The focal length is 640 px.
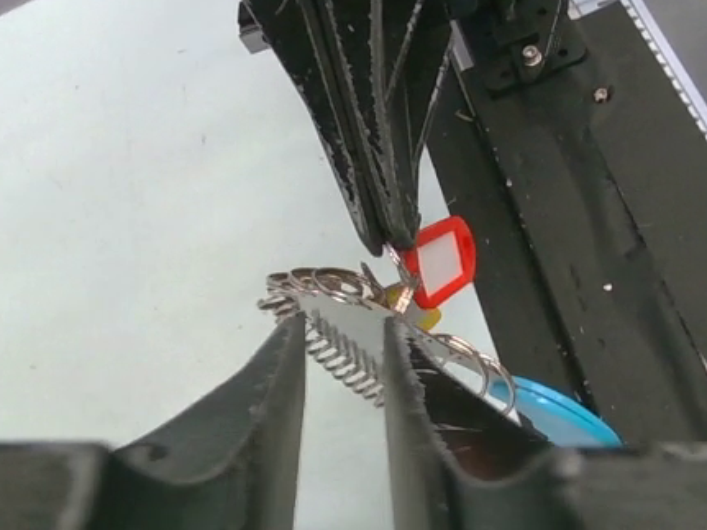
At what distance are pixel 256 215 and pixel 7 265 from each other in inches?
8.97

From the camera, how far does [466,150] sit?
1.419ft

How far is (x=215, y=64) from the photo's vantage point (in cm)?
53.8

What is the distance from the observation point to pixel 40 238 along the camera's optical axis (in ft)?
1.721

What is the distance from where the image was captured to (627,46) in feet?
1.363

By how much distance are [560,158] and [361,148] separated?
27.3cm

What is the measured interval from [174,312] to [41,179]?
0.677 ft

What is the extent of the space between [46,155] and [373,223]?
49.0 centimetres

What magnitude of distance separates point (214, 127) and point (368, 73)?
1.233 ft

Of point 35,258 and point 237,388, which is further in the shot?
point 35,258

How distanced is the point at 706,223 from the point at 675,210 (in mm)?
18

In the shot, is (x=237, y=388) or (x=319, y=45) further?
(x=319, y=45)

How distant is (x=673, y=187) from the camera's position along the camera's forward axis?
371 mm

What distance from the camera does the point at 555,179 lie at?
0.397 meters

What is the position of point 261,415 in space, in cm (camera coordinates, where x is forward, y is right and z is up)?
(9.0, -1.3, -2.1)

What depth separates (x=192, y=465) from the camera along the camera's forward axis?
0.219ft

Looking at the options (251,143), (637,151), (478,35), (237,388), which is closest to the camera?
(237,388)

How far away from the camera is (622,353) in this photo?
346mm

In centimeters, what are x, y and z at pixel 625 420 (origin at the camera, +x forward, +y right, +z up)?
(33.3, 14.1, -8.0)

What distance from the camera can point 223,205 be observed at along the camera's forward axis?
1.561 feet

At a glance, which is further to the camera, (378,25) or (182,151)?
(182,151)

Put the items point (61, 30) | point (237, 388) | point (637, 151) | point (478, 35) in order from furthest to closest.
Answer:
point (61, 30), point (478, 35), point (637, 151), point (237, 388)

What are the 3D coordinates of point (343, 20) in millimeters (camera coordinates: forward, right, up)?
(156, -2, 60)
